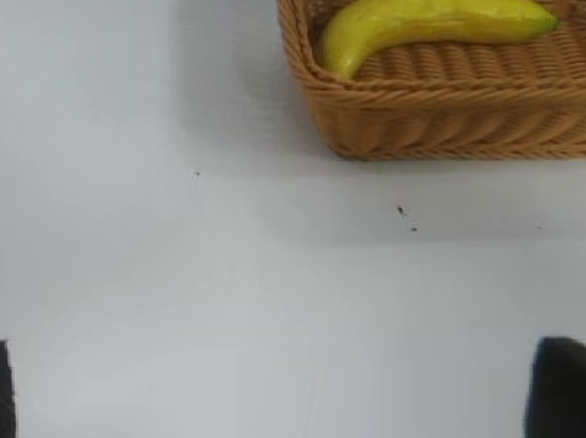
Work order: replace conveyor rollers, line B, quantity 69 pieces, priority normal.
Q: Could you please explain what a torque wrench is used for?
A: A torque wrench is used to tighten bolts or nuts to a specific torque.
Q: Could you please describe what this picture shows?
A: The picture looks down on a pale, smooth surface with a few small dark specks, a brown woven basket holding a yellow banana at the upper right, and dark gripper fingers at the lower left and right edges.
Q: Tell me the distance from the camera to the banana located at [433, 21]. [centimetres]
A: 42.5
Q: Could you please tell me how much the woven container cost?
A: I'm sorry, but the price can't be determined from a photo.
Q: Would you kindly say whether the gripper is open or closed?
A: The gripper is open, with its dark fingers spread apart at the two sides of the view.
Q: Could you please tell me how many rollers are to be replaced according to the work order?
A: 69 pieces
